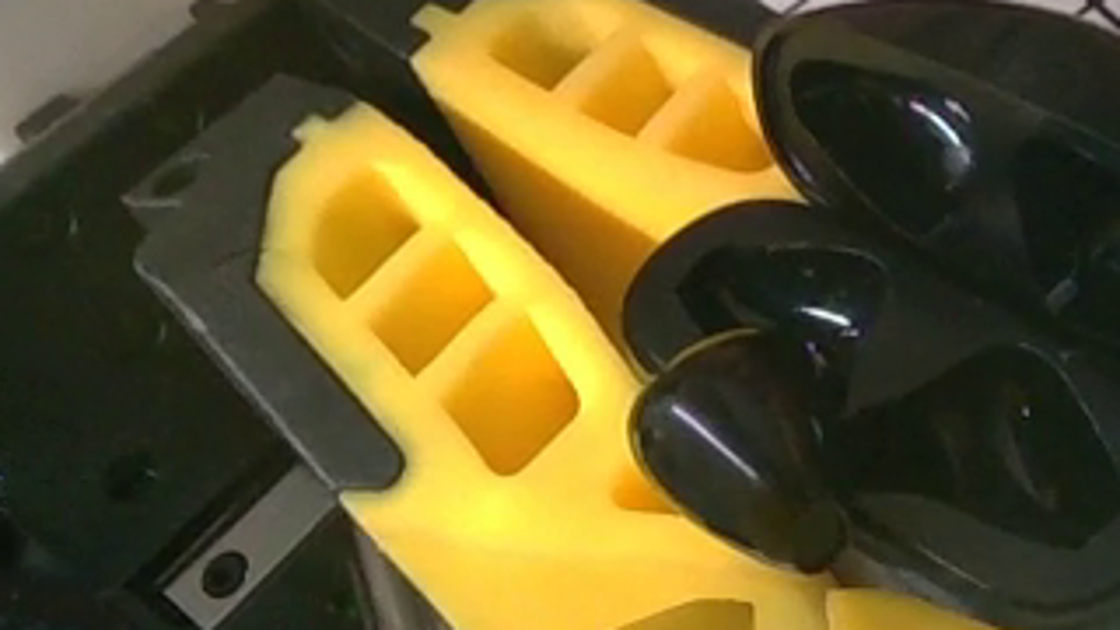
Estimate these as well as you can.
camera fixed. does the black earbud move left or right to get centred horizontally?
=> Left
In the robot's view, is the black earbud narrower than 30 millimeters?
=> Yes
